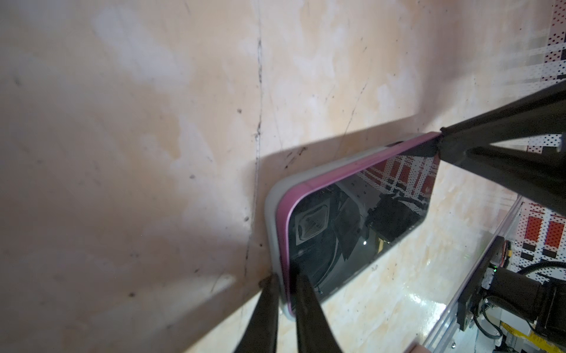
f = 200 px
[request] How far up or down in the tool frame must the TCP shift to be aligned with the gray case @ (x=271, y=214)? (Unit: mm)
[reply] 34 mm up.
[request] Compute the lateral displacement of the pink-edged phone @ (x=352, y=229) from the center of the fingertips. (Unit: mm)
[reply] 37 mm right.
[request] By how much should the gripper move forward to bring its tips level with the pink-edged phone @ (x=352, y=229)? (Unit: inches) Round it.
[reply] 1 in.
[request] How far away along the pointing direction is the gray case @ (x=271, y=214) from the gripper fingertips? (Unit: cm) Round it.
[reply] 1 cm.
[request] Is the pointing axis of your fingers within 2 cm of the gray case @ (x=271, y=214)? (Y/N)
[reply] N.
